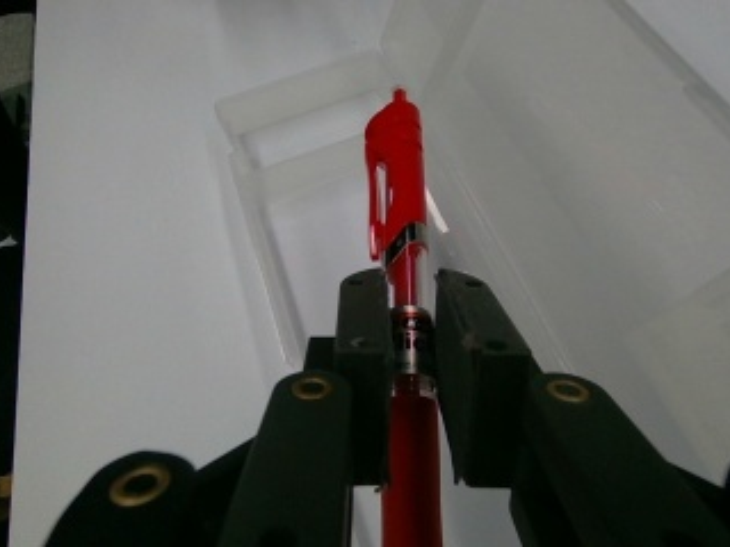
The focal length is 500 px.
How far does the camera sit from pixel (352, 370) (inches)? Approximately 2.8 inches.
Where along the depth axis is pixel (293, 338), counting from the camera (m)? 0.172 metres.
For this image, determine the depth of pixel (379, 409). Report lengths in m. That's 0.071 metres.
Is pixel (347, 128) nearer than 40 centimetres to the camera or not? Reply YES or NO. YES.
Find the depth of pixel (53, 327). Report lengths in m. 0.186 metres.
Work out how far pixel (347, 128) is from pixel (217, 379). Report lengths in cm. Close to 11.7 centimetres.
